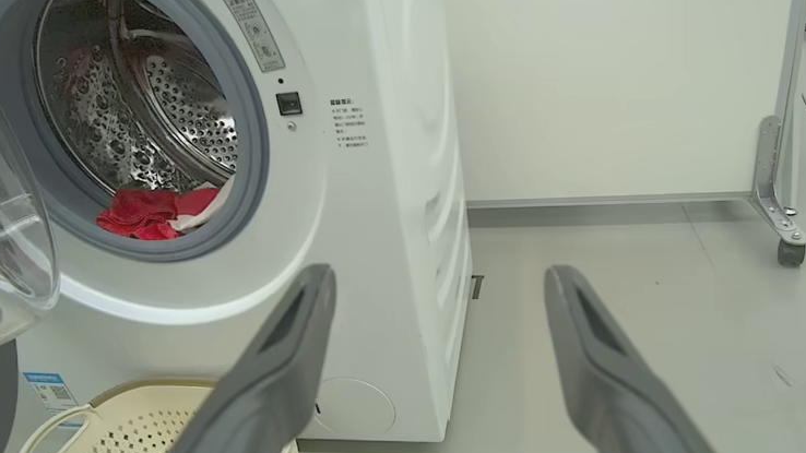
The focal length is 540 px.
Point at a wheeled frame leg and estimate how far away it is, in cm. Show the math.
Position in the image: (771, 127)
Endpoints: (760, 129), (791, 265)
Size in the image = sqrt((791 - 760)**2 + (265 - 129)**2) = 139 px
Physical size ~ 25.6 cm
Depth = focal length * physical size / size in the image = 540 * 25.6 / 139 = 99.5 cm
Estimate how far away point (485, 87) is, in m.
1.01
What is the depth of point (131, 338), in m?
0.65
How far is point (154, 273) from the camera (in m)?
0.62
